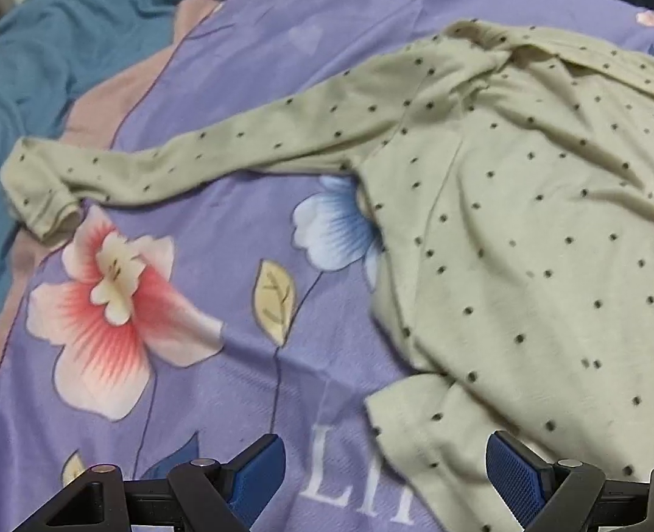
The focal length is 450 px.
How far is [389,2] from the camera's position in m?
0.381

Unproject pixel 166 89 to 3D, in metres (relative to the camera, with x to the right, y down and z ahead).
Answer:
(-0.148, -0.162, 0.375)

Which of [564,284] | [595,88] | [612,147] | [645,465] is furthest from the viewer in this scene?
[595,88]

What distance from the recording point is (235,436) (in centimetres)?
21.0

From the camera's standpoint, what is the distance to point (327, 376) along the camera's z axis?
217mm

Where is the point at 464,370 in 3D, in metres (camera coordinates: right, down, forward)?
(0.064, 0.048, 0.202)

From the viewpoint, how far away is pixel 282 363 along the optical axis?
8.79 inches

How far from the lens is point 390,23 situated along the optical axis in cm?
35.2

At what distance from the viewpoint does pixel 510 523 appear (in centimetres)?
16.3

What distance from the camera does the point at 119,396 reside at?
0.227 meters

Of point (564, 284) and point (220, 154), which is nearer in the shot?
point (564, 284)

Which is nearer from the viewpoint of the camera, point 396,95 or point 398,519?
point 398,519

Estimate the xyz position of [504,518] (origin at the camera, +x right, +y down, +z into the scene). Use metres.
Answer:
(0.076, 0.109, 0.165)

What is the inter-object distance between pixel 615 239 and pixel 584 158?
0.064 m

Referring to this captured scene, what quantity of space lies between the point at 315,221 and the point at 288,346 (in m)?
0.081

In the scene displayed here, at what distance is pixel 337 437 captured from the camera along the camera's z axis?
20.0 centimetres

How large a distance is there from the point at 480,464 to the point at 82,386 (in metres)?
0.214

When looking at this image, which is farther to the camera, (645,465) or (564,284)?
(564,284)

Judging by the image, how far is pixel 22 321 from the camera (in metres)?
0.243

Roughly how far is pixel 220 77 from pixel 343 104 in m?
0.146

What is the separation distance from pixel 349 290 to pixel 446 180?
0.090m

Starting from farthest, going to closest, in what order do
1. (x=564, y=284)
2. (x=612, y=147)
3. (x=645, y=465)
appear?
(x=612, y=147) → (x=564, y=284) → (x=645, y=465)

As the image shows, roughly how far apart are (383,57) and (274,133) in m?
0.088
